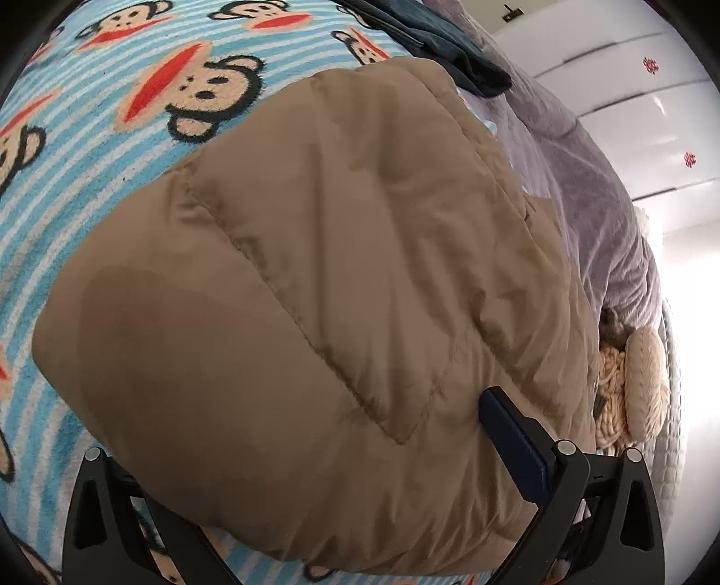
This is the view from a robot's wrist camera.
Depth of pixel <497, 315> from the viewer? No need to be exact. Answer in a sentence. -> The z-distance from the camera to pixel <497, 315> is 4 inches.
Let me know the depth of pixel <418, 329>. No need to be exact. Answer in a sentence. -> The camera's distance to pixel <418, 329> comes out to 4 inches.
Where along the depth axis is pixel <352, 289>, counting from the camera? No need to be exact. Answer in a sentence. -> The camera sees pixel <352, 289> at a depth of 3 inches.
